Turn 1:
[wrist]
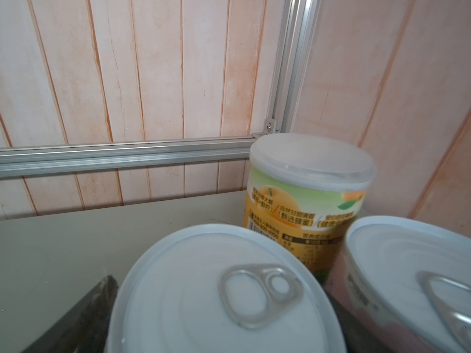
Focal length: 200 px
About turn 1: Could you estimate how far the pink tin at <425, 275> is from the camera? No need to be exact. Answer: About 10 cm.
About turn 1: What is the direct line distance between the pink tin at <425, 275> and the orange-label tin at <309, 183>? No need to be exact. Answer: About 6 cm.
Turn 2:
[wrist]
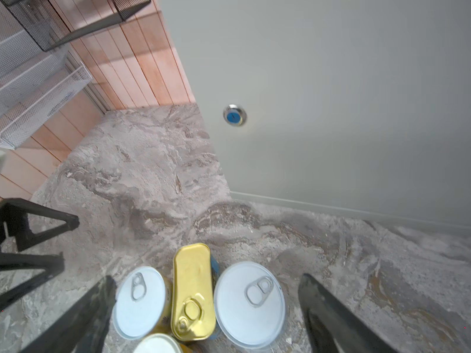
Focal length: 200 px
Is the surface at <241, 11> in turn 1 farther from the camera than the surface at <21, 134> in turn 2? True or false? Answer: False.
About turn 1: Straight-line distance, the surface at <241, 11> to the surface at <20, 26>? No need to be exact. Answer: About 29 cm.
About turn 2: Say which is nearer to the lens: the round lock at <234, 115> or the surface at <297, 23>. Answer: The surface at <297, 23>.
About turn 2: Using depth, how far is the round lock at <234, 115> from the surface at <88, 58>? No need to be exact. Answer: About 74 cm.
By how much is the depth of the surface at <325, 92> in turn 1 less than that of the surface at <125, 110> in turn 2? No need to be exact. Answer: 39 cm.
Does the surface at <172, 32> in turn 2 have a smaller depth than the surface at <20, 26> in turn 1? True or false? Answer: True.
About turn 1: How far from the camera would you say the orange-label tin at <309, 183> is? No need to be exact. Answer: About 11 cm.
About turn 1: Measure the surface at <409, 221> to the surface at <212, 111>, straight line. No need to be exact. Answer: About 28 cm.
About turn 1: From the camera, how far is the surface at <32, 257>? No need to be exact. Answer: About 14 cm.
